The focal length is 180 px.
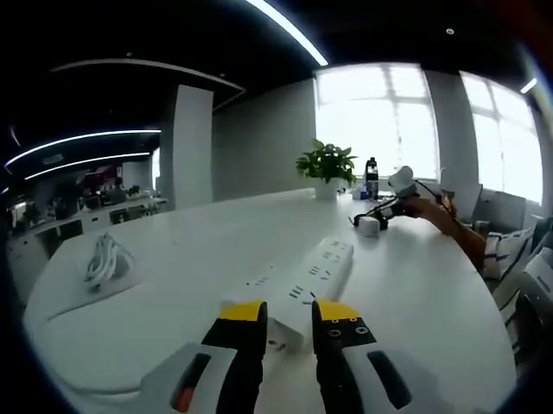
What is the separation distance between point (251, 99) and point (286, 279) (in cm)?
357.1

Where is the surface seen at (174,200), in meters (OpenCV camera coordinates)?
(-1.636, -0.267, 2.355)

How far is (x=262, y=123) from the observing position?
2832 mm

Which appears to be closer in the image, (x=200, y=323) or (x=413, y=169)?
(x=200, y=323)

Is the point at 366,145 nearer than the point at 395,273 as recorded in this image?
No

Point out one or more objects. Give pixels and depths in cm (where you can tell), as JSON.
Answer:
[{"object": "white charger", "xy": [369, 225], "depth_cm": 37.6}, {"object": "white desk", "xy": [199, 250], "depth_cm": 33.5}, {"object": "dark bottle", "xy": [371, 177], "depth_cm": 89.9}, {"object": "white power strip", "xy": [307, 278], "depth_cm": 18.1}, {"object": "potted plant", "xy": [327, 163], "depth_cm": 98.7}, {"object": "coiled white cable", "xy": [104, 259]}]

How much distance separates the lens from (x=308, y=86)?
7.440ft

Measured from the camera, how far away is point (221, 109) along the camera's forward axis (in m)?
3.29

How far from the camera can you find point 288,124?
2596mm

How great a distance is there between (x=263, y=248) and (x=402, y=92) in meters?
2.69

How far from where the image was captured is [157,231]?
0.47 meters

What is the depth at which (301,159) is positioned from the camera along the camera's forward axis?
1110 mm

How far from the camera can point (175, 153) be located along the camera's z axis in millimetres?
2227

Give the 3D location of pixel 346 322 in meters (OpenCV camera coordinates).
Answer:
(0.031, 0.053, 0.078)

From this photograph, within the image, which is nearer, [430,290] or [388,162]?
[430,290]

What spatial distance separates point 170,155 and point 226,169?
1.35 meters

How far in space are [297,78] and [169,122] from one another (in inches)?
84.87

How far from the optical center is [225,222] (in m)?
0.58
